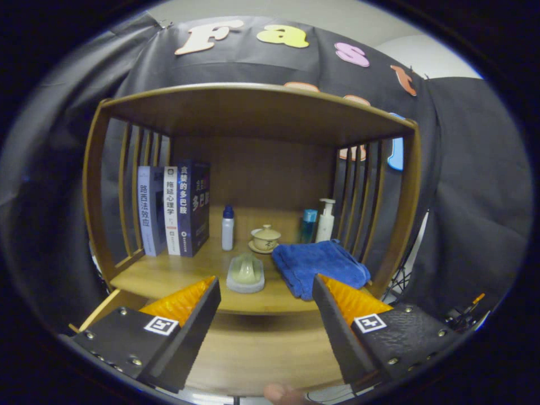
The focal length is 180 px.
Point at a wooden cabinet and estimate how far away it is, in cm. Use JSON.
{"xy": [253, 112], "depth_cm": 29.9}
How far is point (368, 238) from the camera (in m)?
0.351
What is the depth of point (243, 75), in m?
0.486
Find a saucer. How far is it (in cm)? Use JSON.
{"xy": [265, 251], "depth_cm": 48.1}
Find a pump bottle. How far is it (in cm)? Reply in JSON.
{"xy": [325, 220], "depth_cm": 51.1}
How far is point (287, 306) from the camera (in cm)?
27.7
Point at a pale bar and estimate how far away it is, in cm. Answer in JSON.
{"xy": [245, 274], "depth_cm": 31.4}
